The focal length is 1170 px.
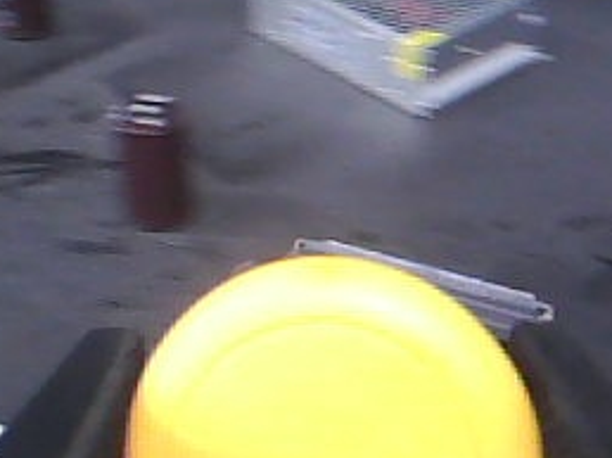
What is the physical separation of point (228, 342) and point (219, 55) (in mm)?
534

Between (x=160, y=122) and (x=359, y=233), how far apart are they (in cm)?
9.6

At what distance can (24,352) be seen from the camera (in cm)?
44.0

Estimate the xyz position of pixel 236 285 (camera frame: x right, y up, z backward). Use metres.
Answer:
(-0.006, -0.005, -0.107)

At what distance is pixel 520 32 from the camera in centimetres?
61.0

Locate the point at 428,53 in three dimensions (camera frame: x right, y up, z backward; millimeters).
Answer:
(59, 84, -557)

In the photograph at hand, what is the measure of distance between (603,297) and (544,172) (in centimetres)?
8.8

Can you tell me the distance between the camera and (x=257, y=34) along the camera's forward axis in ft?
2.123

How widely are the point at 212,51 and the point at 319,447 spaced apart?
21.34 inches

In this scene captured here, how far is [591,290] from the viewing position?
468 mm

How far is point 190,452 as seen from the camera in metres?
0.104

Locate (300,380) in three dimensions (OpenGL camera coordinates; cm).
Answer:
(0.0, -1.3, -10.3)

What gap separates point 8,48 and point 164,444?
1.834 ft

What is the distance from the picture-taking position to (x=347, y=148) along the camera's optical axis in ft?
1.810

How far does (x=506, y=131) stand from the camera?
0.564m

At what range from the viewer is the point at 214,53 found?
0.627 m

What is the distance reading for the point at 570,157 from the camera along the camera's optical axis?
548 mm

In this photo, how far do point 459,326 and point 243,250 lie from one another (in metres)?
0.387
